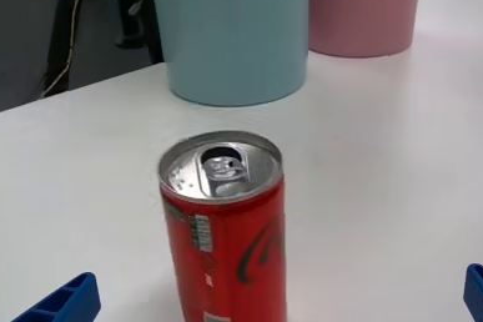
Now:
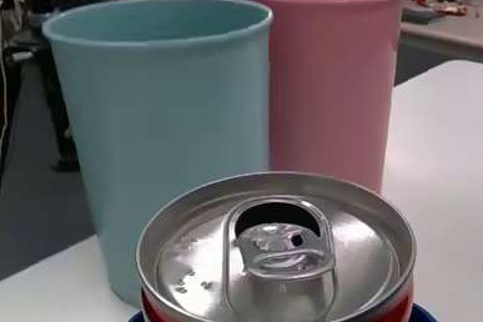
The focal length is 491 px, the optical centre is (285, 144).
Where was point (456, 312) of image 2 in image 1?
[466, 115]
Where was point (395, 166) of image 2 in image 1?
[426, 31]
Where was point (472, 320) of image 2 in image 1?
[480, 120]
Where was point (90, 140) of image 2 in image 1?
out of view
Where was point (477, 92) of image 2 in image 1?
out of view
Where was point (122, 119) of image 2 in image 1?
out of view
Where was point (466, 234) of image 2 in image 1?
out of view
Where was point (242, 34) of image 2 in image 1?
out of view
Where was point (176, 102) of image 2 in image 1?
out of view
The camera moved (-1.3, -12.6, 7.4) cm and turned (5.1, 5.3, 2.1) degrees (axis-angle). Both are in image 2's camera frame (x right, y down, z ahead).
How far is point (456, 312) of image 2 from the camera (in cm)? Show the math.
Match in image 1: (466, 115)
Lens distortion: small
Corrected for the turn = (466, 115) rotated by (-5.1, -5.3, -2.1) degrees = (415, 153)
Shift in y = 153 - 312 = -159 px
Pixels from centre = 153 - 144 = 9 px
Depth = (focal length × move down - pixels from centre × move ahead) / shift = (491 × (-12.6) - 9 × 7.4) / (-159) = (-6186.6 - 66.6) / (-159) = -6253.2 / (-159) = 39.3 cm
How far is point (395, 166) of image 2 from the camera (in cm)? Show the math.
Match in image 1: (426, 31)
Lens distortion: small
Corrected for the turn = (426, 31) rotated by (-5.1, -5.3, -2.1) degrees = (373, 74)
Shift in y = 74 - 166 = -92 px
Pixels from centre = 74 - 144 = -70 px
Depth = (focal length × move down - pixels from centre × move ahead) / shift = (491 × (-12.6) - (-70) × 7.4) / (-92) = (-6186.6 - (-518)) / (-92) = -5668.6 / (-92) = 61.6 cm
